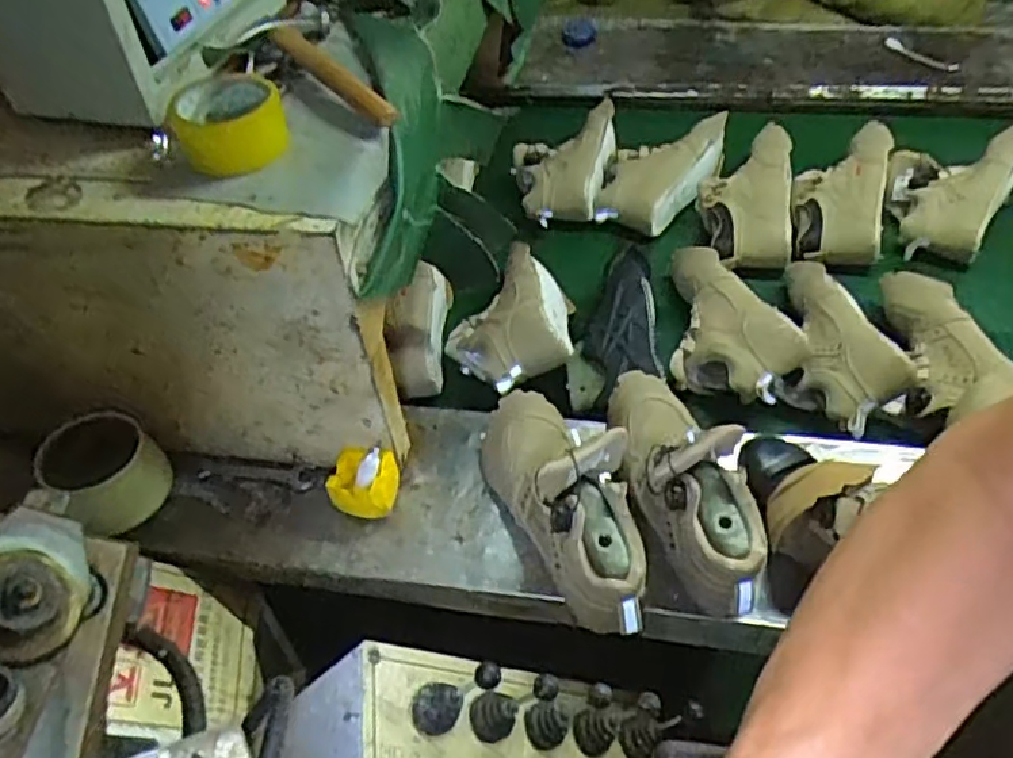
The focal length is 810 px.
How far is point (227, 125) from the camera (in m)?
0.722
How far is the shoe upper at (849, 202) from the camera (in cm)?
119.1
